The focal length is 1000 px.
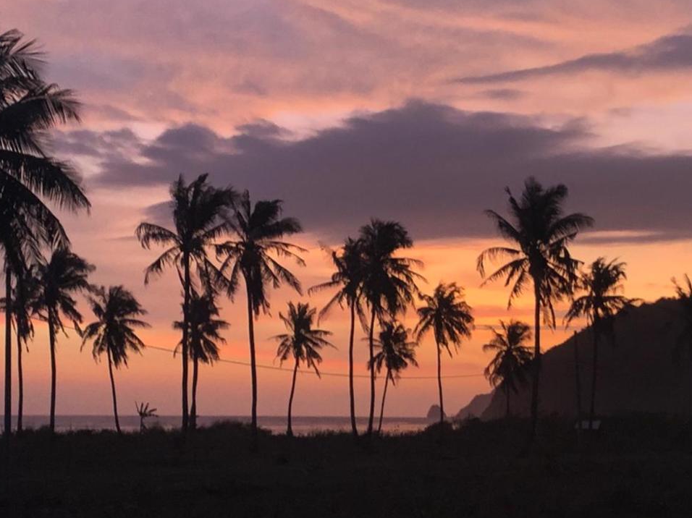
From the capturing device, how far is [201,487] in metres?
24.2

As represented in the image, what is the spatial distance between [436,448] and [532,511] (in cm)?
2607

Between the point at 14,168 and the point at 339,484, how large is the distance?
11.3 meters

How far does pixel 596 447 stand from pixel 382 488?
86.9ft

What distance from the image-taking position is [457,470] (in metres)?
31.3

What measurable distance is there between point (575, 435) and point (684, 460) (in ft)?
52.9

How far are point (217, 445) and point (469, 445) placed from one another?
12442 millimetres

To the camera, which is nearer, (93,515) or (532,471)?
(93,515)

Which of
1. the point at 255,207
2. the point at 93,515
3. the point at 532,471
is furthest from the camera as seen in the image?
the point at 255,207

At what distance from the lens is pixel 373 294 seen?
45596 millimetres

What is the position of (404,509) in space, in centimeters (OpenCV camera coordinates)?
(124, 528, 2105)

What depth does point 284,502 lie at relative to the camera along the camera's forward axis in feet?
72.5

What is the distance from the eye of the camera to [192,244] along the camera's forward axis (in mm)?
38839

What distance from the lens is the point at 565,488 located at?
25.8m

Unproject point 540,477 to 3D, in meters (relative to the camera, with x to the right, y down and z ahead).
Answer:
(5.57, 6.29, 28.87)

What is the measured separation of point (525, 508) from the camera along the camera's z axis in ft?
70.5

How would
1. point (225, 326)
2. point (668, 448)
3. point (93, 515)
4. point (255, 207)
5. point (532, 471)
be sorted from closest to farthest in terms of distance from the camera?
point (93, 515) < point (532, 471) < point (255, 207) < point (668, 448) < point (225, 326)

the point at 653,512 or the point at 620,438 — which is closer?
the point at 653,512

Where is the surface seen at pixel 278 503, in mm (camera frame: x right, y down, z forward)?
(-1483, 5355, 21807)

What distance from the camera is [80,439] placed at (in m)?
47.6

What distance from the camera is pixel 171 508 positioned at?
21063 millimetres

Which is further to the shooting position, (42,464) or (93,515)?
(42,464)

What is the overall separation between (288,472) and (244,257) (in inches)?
505
